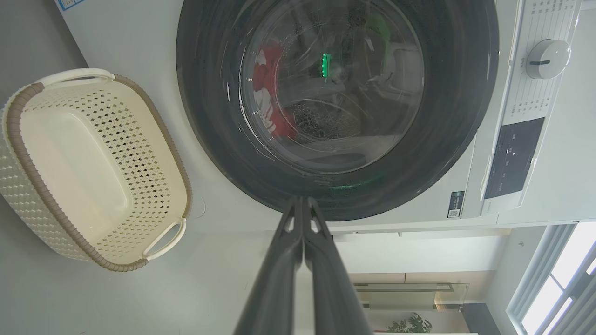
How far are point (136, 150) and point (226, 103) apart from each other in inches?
7.59

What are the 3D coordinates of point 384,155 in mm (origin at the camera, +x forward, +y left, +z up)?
(405, -152, 41)

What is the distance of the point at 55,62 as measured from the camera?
1.169ft

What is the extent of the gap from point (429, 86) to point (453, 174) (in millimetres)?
192

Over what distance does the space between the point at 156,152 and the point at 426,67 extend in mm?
478

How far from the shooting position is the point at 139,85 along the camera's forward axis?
1.205ft

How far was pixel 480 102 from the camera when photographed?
1.009 feet

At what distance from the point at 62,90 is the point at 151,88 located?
0.116m

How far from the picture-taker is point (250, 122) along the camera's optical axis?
1.429ft

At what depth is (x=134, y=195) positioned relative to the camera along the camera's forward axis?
1.469 feet

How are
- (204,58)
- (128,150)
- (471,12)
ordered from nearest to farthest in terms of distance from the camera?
(471,12), (204,58), (128,150)

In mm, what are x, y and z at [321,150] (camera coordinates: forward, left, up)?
(462, -45, 56)

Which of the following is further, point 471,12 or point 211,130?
point 211,130

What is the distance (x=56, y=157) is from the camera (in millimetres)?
379

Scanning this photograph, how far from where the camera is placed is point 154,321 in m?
0.538

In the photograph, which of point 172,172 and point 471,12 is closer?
point 471,12

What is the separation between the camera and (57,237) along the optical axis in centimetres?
29.1

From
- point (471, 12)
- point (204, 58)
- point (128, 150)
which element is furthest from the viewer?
point (128, 150)

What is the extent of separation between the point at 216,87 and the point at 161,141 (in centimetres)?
14.6

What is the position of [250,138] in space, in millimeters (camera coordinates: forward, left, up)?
(437, 93, 76)

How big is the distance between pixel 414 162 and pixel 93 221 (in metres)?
0.610

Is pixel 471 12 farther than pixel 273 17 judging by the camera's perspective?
No

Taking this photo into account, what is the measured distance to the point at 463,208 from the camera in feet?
1.540
